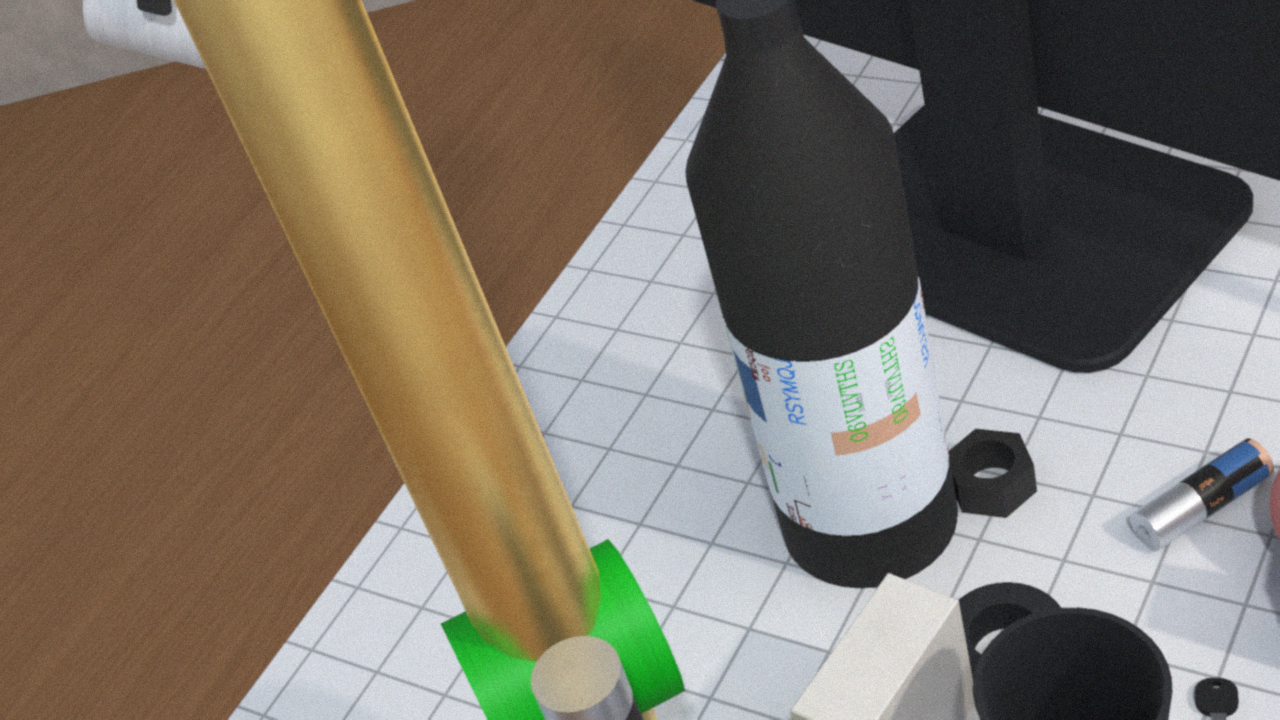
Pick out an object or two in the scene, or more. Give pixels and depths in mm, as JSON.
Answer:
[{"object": "battery", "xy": [1202, 494], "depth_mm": 852}, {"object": "nut", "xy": [995, 489], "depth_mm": 882}]

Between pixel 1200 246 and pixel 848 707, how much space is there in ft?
1.25

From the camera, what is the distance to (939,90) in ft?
3.16

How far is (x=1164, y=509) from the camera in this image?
84.9 centimetres

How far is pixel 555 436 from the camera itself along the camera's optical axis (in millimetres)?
1007

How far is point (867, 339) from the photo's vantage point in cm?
77.5

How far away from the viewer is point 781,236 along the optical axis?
0.73 metres

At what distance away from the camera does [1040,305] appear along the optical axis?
3.213ft

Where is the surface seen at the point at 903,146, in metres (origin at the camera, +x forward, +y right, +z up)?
(1.103, 0.159, 0.129)

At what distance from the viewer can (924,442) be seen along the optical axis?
32.91 inches

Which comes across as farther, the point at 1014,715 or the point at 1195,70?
the point at 1195,70

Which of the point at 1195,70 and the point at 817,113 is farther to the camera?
the point at 1195,70

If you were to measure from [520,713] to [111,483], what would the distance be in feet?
5.90

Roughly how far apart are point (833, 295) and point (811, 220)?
4.2 centimetres

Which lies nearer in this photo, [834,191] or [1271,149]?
[834,191]

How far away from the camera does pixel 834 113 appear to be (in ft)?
2.37

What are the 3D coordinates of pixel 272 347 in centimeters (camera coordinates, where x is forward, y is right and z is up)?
(246.8, -49.6, 1.7)

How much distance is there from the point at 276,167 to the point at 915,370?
35.1cm
